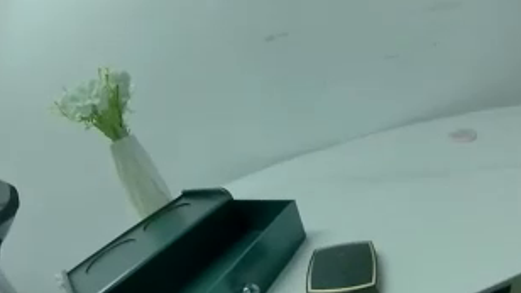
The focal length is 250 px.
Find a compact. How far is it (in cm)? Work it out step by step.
Position in the image: (342, 273)
Opposite edges: (307, 277), (376, 271)
Span in pixels = √((376 - 307)² + (277 - 271)²) = 69 px
Real span ≈ 6.3 cm
Distance = focal length × real span / span in pixels = 250 × 6.3 / 69 = 22.8 cm
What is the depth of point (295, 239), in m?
0.307
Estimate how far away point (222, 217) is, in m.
0.357
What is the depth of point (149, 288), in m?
0.268
